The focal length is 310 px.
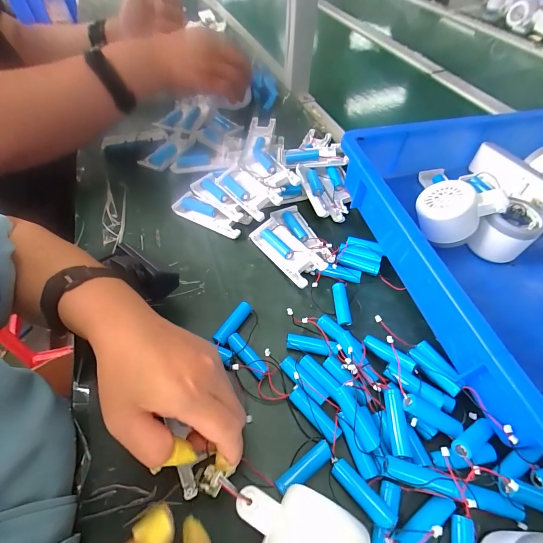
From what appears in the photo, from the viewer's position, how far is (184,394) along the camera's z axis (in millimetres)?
201

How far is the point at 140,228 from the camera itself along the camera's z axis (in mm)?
406

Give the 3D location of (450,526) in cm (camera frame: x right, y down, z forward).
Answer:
(12.8, 18.3, 22.4)

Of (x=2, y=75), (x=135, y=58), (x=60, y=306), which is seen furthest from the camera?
(x=135, y=58)

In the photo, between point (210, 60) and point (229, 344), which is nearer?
point (229, 344)

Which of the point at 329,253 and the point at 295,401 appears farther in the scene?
the point at 329,253

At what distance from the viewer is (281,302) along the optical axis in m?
0.34

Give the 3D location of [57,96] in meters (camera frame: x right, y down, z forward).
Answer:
(-0.286, -0.234, 0.417)

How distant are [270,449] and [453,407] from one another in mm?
160

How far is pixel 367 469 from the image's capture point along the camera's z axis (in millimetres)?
241

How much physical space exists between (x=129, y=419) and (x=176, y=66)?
47.9 cm

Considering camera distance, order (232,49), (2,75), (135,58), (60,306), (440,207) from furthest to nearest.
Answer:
(135,58), (232,49), (2,75), (440,207), (60,306)

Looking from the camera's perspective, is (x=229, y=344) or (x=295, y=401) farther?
(x=229, y=344)

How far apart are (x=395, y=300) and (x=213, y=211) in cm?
25.1

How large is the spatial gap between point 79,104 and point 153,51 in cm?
13.4

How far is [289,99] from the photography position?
593 millimetres

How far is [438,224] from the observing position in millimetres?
327

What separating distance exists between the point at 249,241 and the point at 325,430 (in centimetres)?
23.0

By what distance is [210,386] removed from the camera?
0.710 feet

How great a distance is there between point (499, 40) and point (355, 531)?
124.4 centimetres

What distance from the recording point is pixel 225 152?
48.3 cm

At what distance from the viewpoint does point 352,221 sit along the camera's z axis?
40.7cm

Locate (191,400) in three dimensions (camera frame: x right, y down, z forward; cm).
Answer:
(-5.2, 8.3, 20.1)
